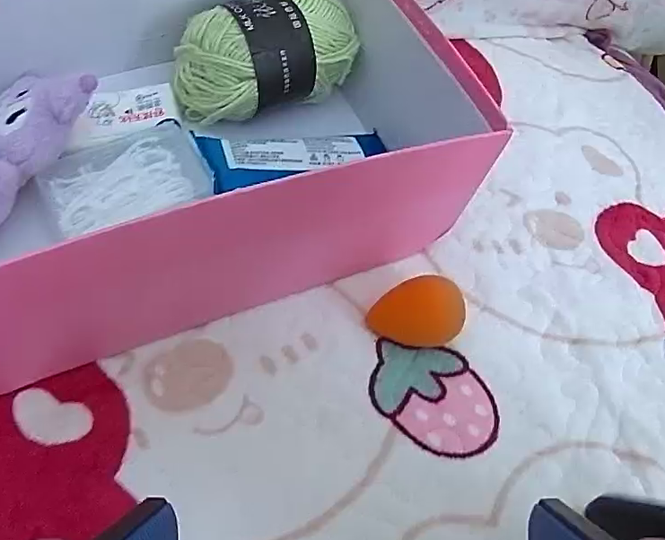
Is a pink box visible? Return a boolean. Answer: true
